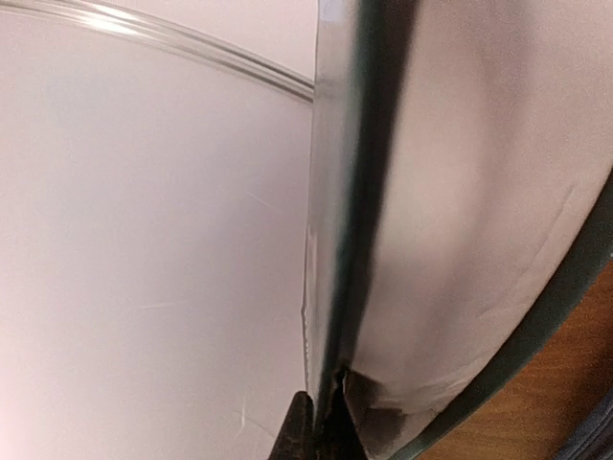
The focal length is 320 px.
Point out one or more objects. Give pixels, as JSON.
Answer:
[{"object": "book", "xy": [359, 192]}]

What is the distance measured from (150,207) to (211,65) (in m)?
0.239

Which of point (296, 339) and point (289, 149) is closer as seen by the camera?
point (296, 339)

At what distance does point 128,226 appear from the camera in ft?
0.999

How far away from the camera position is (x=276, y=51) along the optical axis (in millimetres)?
425

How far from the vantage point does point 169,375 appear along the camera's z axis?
29.3 centimetres

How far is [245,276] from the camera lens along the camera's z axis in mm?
372

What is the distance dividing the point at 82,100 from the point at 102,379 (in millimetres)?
315

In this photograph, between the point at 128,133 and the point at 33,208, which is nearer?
the point at 33,208

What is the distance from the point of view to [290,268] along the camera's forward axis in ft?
1.344

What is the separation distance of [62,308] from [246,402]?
224mm

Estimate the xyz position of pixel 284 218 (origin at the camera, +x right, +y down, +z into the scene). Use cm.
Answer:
(-3.9, -2.9, 42.4)

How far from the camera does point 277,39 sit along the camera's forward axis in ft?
1.318

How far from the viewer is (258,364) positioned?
0.353m

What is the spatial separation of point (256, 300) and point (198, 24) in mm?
389

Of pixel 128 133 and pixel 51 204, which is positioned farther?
pixel 128 133

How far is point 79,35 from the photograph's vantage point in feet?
0.972

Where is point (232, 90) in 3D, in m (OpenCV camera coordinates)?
(-0.119, -0.217, 0.425)
